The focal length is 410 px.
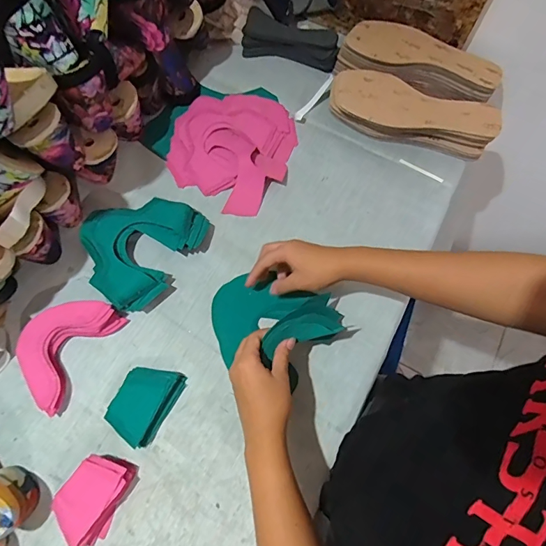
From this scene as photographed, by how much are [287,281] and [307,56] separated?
40.5 cm

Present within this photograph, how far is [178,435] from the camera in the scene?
50.5cm

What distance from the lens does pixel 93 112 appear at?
20.06 inches

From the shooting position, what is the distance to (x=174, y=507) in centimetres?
47.8

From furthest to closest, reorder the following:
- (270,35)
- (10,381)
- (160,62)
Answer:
(270,35)
(160,62)
(10,381)

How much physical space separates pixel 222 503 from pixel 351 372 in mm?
218

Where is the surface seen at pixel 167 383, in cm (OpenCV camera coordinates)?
(-12.9, 13.6, 50.7)

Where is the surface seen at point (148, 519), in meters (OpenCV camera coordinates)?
(-0.142, 0.280, 0.474)

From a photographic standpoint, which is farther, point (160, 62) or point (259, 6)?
point (259, 6)

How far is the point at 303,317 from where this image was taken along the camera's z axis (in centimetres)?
48.3

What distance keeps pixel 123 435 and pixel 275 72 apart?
0.585 meters

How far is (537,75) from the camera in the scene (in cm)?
64.6

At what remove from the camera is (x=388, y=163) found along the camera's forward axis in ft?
2.068

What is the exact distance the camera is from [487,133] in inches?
23.10

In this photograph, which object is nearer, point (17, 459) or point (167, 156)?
point (17, 459)

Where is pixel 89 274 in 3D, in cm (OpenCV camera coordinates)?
(-25.3, 0.2, 57.0)

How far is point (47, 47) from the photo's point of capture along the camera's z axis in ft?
1.512

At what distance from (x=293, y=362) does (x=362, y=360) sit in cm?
9.0

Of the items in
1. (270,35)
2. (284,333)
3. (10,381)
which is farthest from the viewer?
(270,35)

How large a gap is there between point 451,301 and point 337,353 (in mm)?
173

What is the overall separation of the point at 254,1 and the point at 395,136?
0.331 m

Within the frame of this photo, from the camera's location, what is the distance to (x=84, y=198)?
609mm

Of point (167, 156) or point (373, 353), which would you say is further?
point (167, 156)
